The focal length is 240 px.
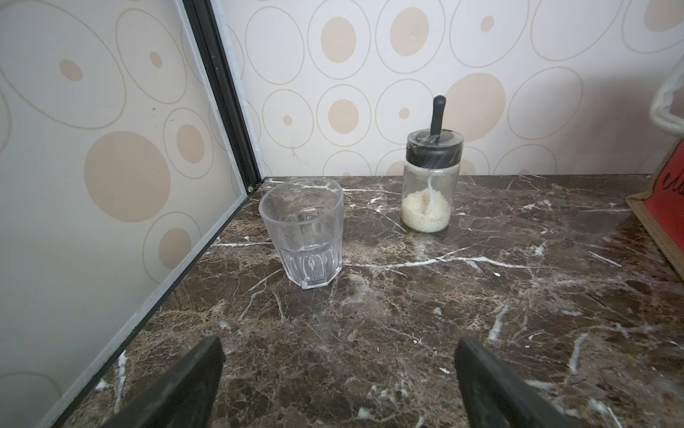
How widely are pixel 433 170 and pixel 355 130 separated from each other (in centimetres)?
23.4

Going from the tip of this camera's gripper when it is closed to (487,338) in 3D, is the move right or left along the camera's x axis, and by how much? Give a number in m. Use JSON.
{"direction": "right", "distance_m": 0.126}

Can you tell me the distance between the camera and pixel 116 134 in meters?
0.282

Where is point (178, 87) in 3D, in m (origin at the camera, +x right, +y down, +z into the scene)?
(-0.247, -0.181, 0.367)

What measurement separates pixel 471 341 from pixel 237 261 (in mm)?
281

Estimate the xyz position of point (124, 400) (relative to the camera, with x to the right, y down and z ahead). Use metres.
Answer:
(-0.172, 0.140, 0.191)

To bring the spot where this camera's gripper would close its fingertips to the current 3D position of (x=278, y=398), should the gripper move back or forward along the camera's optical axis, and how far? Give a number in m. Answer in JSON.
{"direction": "forward", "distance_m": 0.087}

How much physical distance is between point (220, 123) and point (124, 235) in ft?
0.821

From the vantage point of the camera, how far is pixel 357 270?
0.276 m

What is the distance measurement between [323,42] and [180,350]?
43.7cm

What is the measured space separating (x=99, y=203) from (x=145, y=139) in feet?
0.315

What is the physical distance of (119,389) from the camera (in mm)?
198

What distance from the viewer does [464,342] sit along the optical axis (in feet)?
0.300

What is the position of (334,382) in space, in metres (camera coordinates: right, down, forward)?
(-0.004, 0.124, 0.188)

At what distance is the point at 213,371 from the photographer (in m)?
0.088

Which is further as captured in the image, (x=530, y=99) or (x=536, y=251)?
(x=530, y=99)

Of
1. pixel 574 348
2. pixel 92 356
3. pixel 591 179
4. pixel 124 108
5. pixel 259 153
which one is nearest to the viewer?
pixel 574 348

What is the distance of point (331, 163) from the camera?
19.79 inches

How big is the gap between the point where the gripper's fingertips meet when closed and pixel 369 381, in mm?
118

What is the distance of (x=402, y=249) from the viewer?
294 millimetres

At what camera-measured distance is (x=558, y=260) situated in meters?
0.260

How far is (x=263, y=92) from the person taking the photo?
45.2cm

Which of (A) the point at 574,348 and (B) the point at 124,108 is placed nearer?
(A) the point at 574,348

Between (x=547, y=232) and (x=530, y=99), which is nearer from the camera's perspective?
(x=547, y=232)

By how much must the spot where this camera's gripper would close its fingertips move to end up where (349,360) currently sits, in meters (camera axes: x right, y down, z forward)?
(0.009, 0.064, 0.104)

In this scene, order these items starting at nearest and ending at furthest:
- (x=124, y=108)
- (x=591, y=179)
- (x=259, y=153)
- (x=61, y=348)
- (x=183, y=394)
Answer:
1. (x=183, y=394)
2. (x=61, y=348)
3. (x=124, y=108)
4. (x=591, y=179)
5. (x=259, y=153)

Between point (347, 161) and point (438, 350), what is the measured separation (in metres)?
0.369
